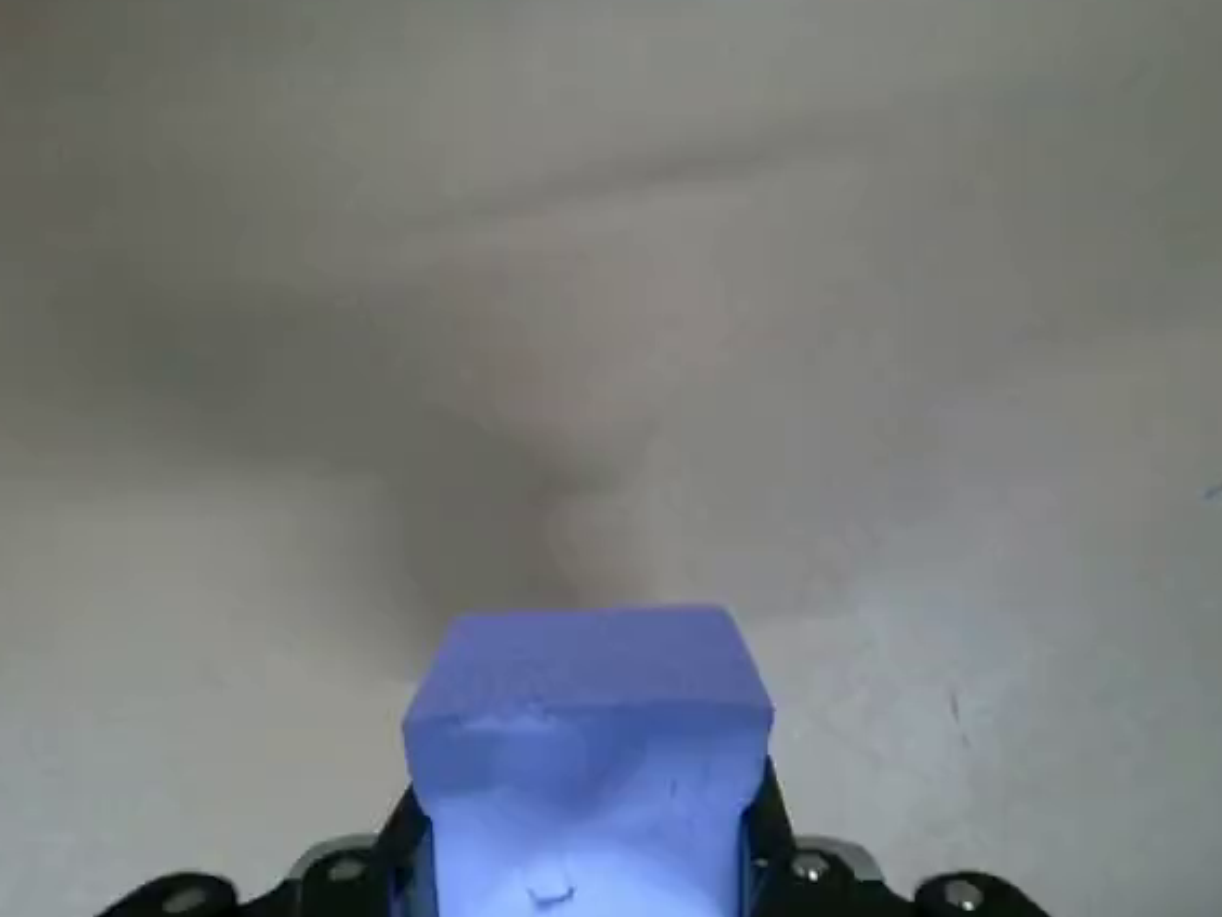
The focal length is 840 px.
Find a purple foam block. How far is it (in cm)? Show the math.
Position in the image: (587, 747)
Edge pixels: (424, 805), (745, 805)
Apparent size = 745 - 424 = 321 px
Real size ≈ 4.9 cm
Distance from the camera = focal length * real size / apparent size = 840 * 4.9 / 321 = 12.8 cm
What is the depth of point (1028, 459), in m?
0.242
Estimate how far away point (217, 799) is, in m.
0.236
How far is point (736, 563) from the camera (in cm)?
23.9
